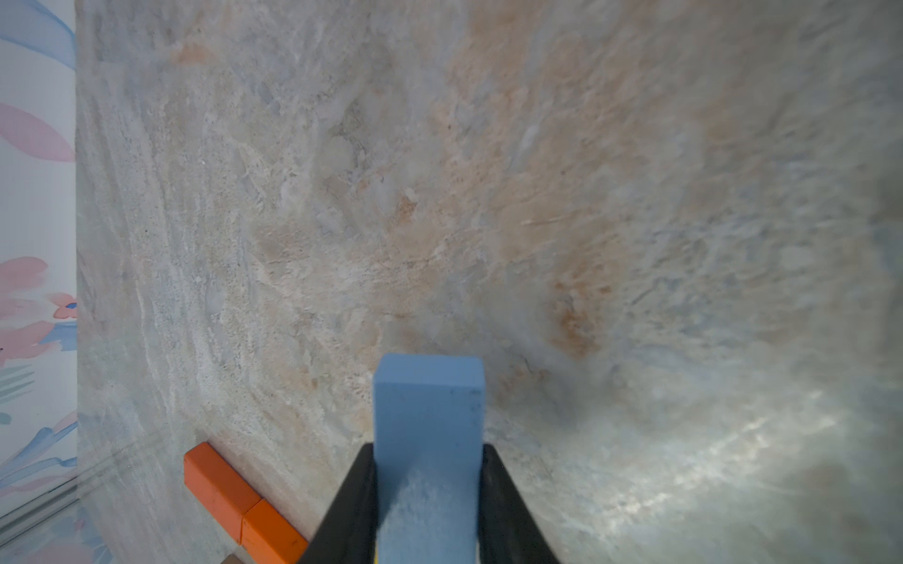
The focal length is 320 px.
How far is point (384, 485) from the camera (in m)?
0.09
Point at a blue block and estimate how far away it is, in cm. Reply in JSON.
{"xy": [428, 390], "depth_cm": 8.3}
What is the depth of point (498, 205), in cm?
9.5
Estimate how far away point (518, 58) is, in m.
0.08
